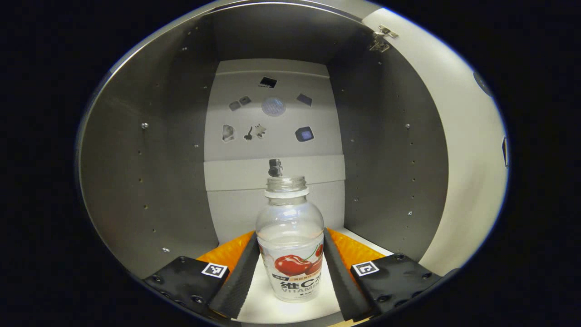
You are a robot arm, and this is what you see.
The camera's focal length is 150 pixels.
| camera depth of the surface at <316, 257> (centimetres) | 10.6 |
| camera range to the surface at <266, 75> (centimetres) | 34.2 |
| the bottle at <290, 240> camera range (centimetres) | 10.2 |
| the back panel at <242, 175> range from camera (centimetres) | 30.3 |
| distance between the back panel at <242, 175> and the bottle at <290, 240> (centimetres) | 23.0 |
| the surface at <205, 220> depth from viewpoint (centimetres) | 25.6 |
| which nearer the surface at <381, 101> or the surface at <216, 168> | surface at <381, 101> |
| Distance (the surface at <365, 79>, the surface at <381, 101>) (centimetres) | 8.0 |
